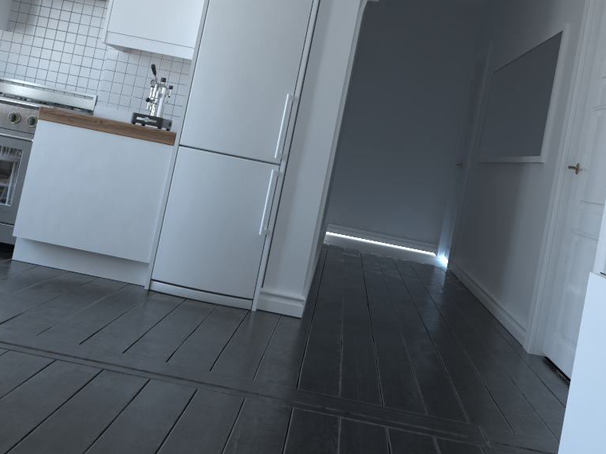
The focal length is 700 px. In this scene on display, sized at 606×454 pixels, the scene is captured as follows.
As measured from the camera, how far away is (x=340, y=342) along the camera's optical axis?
12.1 ft

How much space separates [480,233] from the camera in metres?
6.28

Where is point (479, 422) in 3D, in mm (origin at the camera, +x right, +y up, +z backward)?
(697, -762, -2871)

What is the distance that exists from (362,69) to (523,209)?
4.19m

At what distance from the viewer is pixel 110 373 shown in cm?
266

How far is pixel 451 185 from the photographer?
27.3 feet

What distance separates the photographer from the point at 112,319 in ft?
10.9

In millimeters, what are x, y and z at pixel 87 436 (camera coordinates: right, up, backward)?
(-606, -583, -2131)

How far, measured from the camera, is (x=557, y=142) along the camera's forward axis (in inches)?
172

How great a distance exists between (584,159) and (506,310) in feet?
4.41

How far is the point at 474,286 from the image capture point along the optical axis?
20.0 feet

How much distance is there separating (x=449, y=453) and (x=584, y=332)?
0.77 meters

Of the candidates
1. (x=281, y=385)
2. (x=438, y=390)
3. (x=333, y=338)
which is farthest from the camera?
(x=333, y=338)

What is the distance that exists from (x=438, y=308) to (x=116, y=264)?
7.54ft

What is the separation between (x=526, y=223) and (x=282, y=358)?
7.68 feet

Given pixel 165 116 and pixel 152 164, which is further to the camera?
pixel 165 116

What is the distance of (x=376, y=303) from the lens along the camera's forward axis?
485 centimetres

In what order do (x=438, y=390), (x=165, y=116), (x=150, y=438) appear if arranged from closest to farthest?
(x=150, y=438) < (x=438, y=390) < (x=165, y=116)

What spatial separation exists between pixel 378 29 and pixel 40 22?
4.80 meters

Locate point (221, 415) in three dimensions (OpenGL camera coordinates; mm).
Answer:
(-267, -615, -2461)

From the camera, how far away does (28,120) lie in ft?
13.6

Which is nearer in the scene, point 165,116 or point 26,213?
point 26,213

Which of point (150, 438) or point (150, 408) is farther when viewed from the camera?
point (150, 408)
